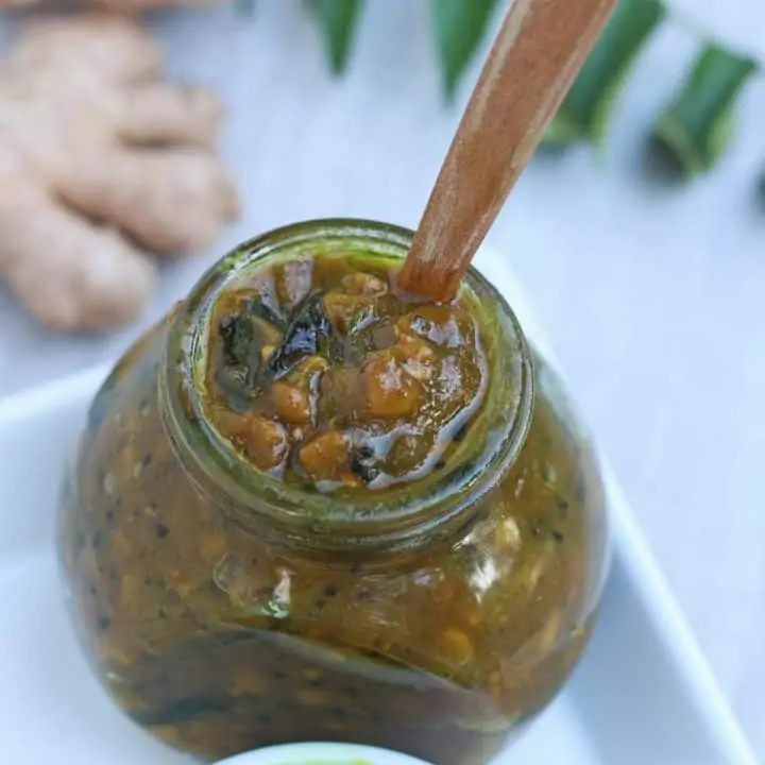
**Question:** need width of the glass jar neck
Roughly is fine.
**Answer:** 61 mm.

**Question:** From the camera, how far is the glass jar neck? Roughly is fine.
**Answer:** 354 mm.

